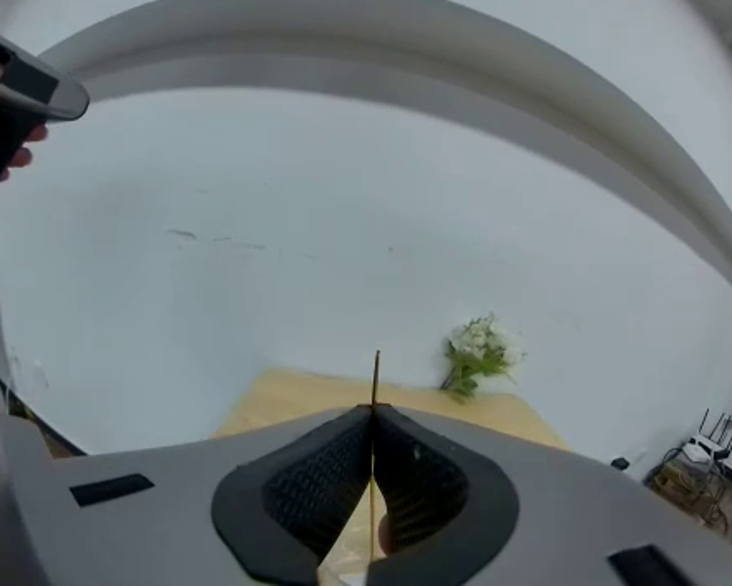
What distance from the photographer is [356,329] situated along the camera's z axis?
51.9 cm

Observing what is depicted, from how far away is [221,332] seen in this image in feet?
1.675

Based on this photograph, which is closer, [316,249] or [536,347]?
[316,249]

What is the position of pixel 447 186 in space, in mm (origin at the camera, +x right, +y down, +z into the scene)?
(166, -216, 473)

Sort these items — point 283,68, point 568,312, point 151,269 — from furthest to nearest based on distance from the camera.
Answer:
1. point 568,312
2. point 151,269
3. point 283,68

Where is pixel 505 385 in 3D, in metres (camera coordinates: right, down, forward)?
(0.345, 0.232, 0.559)

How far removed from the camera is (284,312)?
508mm

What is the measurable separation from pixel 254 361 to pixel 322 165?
0.442 metres

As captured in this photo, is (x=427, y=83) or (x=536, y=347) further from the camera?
(x=536, y=347)

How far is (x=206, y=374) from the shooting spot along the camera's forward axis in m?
0.528

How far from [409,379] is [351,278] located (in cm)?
26.1

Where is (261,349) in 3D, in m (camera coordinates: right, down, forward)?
(-0.228, 0.125, 0.520)

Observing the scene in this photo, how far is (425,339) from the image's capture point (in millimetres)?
530

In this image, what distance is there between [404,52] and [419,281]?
0.503 m

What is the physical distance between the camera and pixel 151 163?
1.424ft

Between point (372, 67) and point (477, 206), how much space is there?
1.223 feet

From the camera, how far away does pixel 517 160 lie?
0.465 meters

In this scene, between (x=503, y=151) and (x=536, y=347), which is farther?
(x=536, y=347)

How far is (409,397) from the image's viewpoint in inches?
19.71

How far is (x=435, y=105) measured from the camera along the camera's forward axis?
438mm

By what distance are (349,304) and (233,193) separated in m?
0.336

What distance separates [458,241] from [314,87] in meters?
0.444

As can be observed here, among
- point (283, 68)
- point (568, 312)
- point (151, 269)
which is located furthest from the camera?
point (568, 312)
